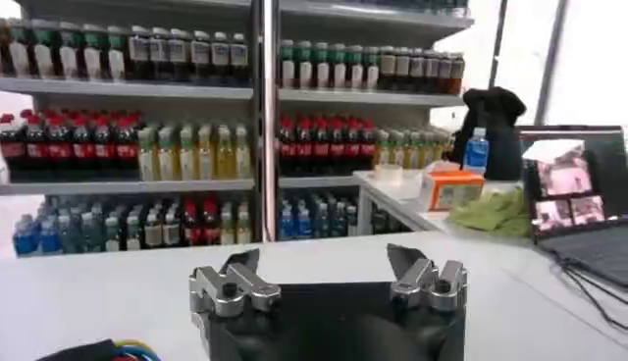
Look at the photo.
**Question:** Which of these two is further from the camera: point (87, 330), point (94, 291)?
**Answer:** point (94, 291)

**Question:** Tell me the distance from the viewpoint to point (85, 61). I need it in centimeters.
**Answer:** 114 cm

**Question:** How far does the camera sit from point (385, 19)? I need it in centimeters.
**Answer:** 137 cm

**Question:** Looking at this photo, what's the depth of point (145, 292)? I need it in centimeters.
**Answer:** 45 cm

